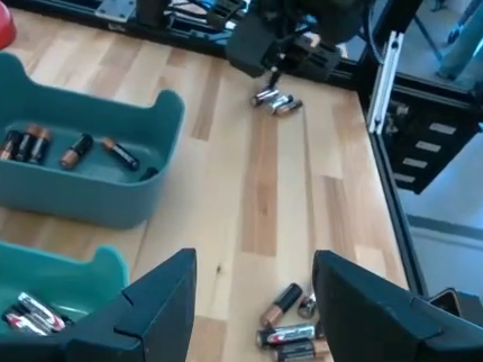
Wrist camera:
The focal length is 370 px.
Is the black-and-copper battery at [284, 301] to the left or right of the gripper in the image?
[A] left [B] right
B
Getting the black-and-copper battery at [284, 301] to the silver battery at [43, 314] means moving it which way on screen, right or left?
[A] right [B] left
B
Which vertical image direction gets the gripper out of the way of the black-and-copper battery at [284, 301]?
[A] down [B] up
B
